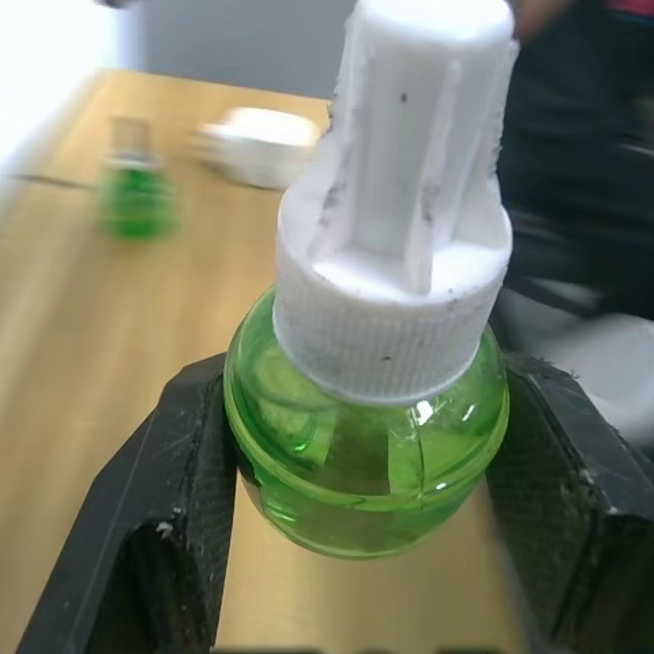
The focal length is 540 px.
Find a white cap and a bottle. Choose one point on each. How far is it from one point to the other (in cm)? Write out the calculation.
White cap: pixel (395, 245), depth ≈ 5.6 cm
Bottle: pixel (368, 394), depth ≈ 6.2 cm
Difference in the image plane ≈ 1.6 cm
Depth difference = 6.2 − 5.6 = 0.6 cm
Total distance = √(difference in the image plane² + depth difference²) = √(1.6² + 0.6²) = 1.7 cm
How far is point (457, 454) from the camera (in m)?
0.07
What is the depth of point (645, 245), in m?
0.89
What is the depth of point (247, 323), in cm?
7.6
